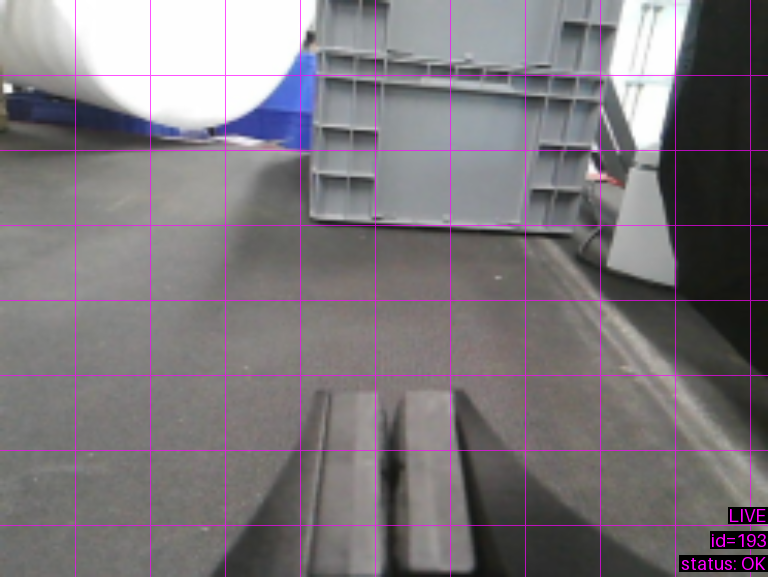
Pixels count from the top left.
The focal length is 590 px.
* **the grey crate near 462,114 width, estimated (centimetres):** 22
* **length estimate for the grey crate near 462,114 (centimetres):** 39
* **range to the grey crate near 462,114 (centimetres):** 83
